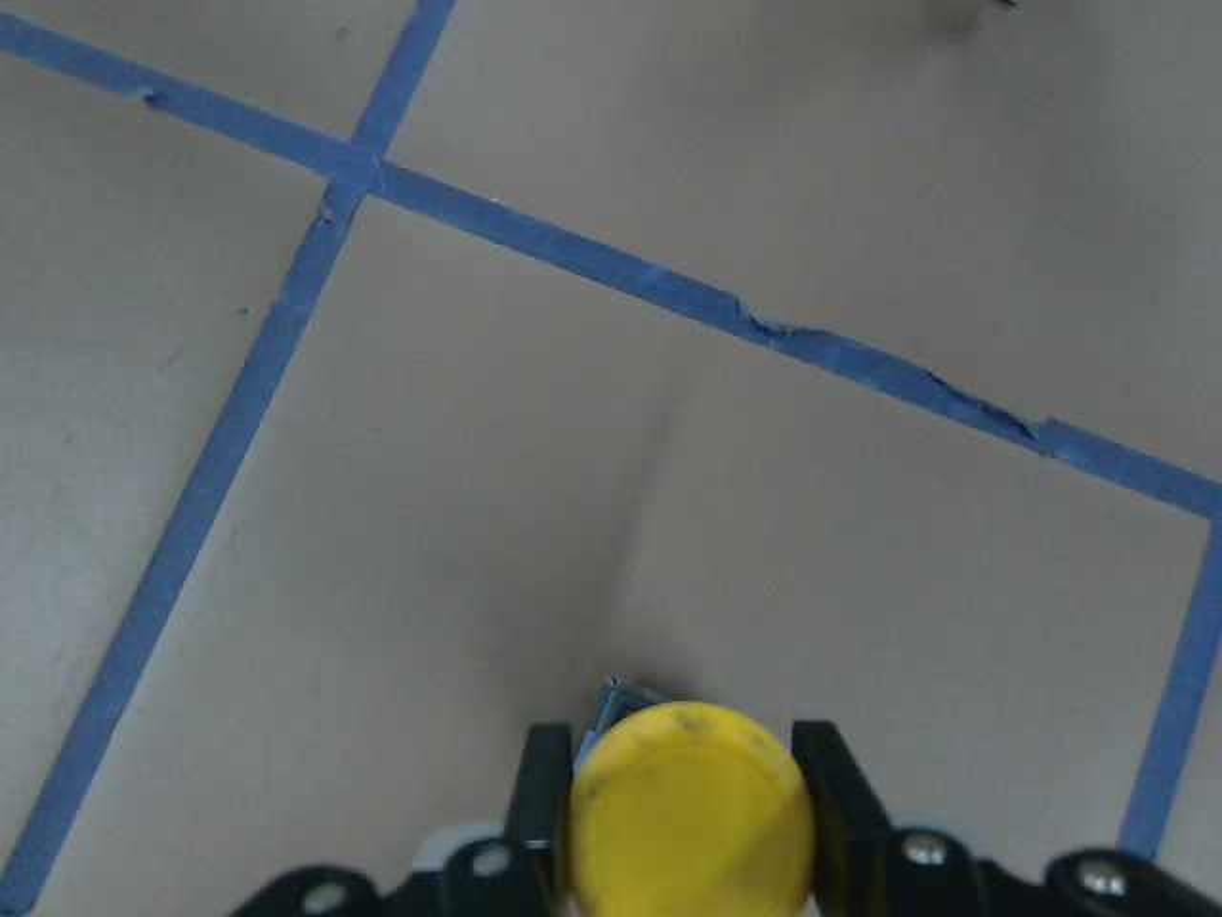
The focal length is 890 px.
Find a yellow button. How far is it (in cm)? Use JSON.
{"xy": [690, 812], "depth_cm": 13.5}
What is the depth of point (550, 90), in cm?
23.2
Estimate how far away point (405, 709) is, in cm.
21.4
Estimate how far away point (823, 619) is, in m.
0.218
